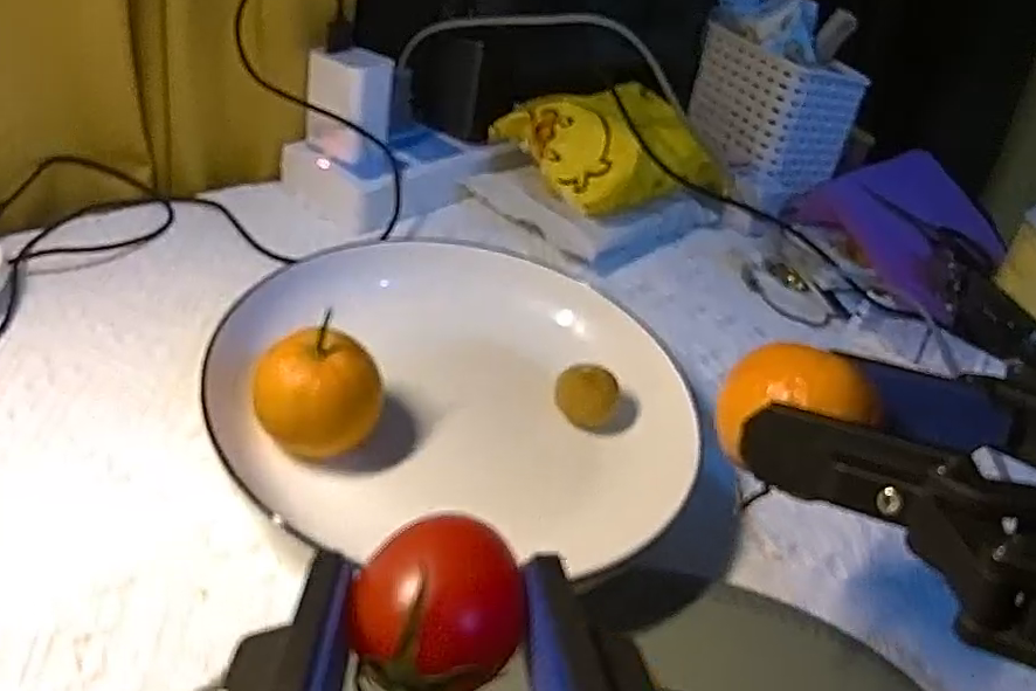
[request] So how far is the red tomato located at (439,601) from the white plate located at (471,332), in m? Return JSON.
[reply] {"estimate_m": 0.208}
[request] Hey, how wide's the red tomato located at (439,601), in m? Return JSON.
[reply] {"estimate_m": 0.029}
[request] Tell me: the red tomato located at (439,601) or the white plate located at (471,332), which is nearer the camera? Return JSON.
[reply] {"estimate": "red tomato"}
[request] What's the camera depth reading for the orange located at (777,374), in m? Return JSON.
[reply] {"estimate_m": 0.154}
